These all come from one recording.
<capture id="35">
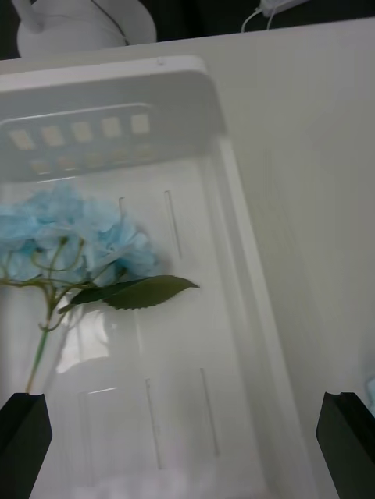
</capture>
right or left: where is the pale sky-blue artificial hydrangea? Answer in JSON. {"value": "left"}
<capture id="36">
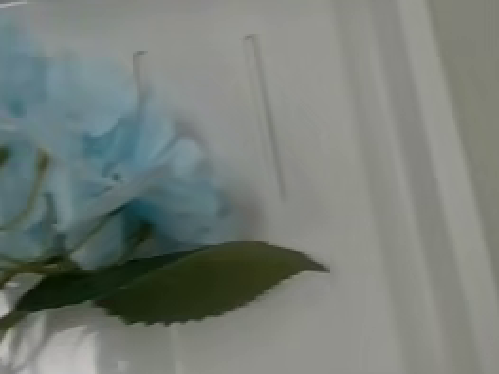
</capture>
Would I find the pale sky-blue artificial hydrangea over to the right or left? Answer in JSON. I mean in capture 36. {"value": "left"}
